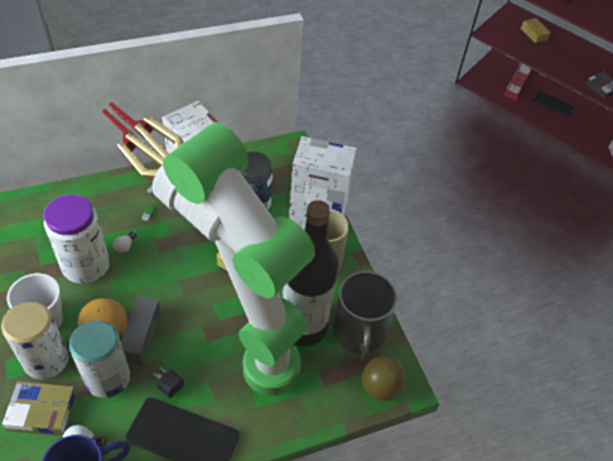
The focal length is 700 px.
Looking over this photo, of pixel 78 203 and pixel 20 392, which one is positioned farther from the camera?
pixel 78 203

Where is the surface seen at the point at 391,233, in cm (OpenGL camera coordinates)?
(27.4, -0.8, -225.4)

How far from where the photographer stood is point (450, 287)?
7.020 ft

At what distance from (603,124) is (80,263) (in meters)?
2.15

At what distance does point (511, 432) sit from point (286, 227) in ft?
4.30

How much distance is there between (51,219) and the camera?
1064 mm

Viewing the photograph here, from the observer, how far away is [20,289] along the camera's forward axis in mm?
1082

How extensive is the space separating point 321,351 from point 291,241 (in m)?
0.35

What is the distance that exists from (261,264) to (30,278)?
0.47 m

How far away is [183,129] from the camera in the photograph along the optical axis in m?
1.11

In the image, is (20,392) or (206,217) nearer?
(206,217)

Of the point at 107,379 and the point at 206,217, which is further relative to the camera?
the point at 107,379

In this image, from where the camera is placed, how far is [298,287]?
0.99 meters

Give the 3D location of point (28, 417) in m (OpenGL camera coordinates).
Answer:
(-0.392, -0.264, -0.996)

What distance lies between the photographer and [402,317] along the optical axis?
2.06 metres

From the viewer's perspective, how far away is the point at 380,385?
1.03 metres

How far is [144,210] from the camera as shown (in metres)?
1.26
